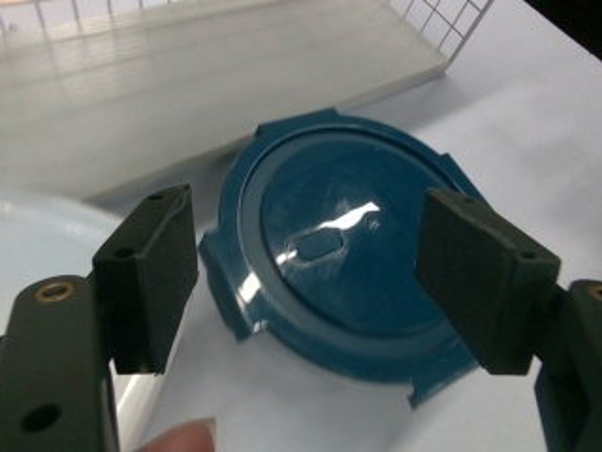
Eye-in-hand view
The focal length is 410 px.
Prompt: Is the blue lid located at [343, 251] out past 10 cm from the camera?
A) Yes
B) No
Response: A

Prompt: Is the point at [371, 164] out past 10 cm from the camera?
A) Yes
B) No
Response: A

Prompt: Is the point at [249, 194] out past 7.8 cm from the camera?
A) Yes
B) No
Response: A

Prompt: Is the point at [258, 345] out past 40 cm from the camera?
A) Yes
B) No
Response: B

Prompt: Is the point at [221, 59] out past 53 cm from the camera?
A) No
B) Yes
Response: A

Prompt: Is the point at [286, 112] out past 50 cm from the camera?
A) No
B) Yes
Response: A

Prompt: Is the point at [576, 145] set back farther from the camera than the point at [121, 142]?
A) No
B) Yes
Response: B

